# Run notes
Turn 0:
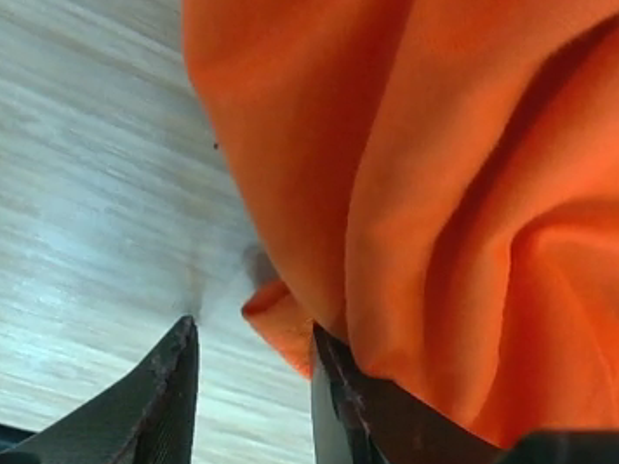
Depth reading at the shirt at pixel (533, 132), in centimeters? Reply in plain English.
Approximately 10.3 centimetres.
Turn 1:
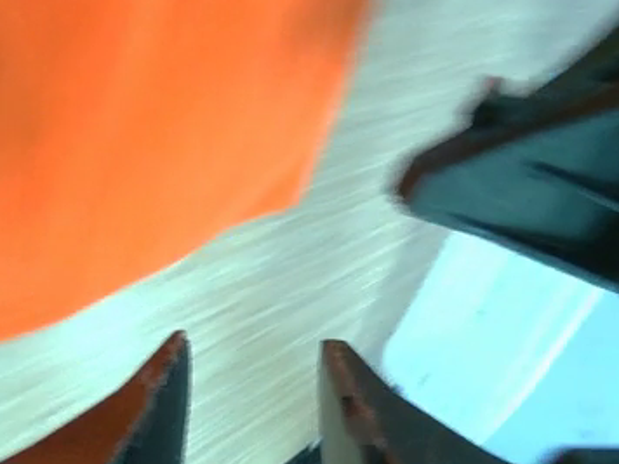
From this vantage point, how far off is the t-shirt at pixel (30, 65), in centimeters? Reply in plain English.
Roughly 14.9 centimetres from the viewpoint.
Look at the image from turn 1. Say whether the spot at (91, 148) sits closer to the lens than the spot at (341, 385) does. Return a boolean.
false
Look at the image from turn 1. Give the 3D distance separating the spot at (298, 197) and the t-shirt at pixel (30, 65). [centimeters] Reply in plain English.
19.2 centimetres
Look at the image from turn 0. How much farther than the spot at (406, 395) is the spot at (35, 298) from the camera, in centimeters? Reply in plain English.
Around 3.8 centimetres, I think.
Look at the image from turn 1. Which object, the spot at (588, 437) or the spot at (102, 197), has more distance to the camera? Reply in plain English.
The spot at (588, 437) is the more distant one.
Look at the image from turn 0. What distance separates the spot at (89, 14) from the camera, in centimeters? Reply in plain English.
About 10.2 centimetres from the camera.
